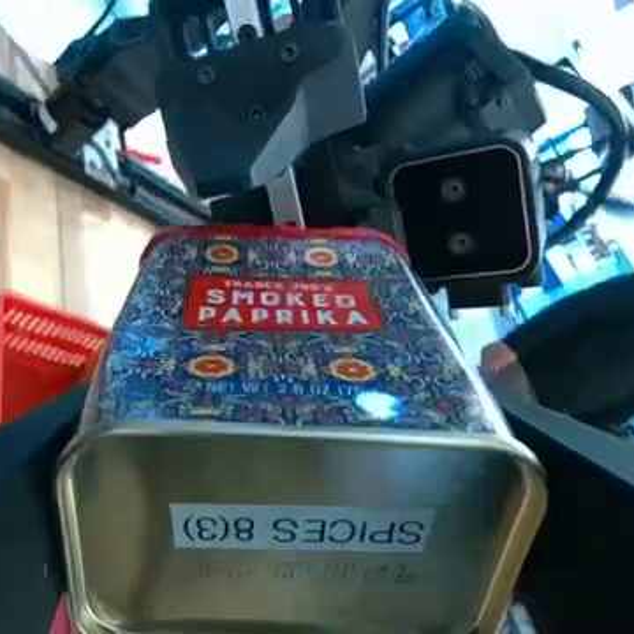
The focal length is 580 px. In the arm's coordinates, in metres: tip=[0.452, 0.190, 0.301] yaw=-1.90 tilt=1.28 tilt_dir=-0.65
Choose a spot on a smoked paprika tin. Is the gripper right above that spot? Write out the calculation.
Smoked paprika tin: at (300, 483)
Going straight down, the gripper lands at: (292, 411)
Error right in the image ≈ -0.018 m
Error up in the image ≈ -0.027 m
Image right, in the arm's axes = (cos(yaw), sin(yaw)) = (cos(-1.90), sin(-1.90)) = (-0.323, -0.946)
Image up, in the arm's axes = (-sin(yaw), cos(yaw)) = (0.946, -0.323)
Move = error right · image right + error up · image up = -0.018 · (-0.323, -0.946) + (-0.027) · (0.946, -0.323) = (-0.020, 0.026) m
Goal = tip + move = (0.452, 0.190) + (-0.020, 0.026) = (0.432, 0.216) m
Distance to move = √((-0.020)² + 0.026²) = 0.033 m
Lined up (within 0.02 m)? 0.033 ≥ 0.02, so no
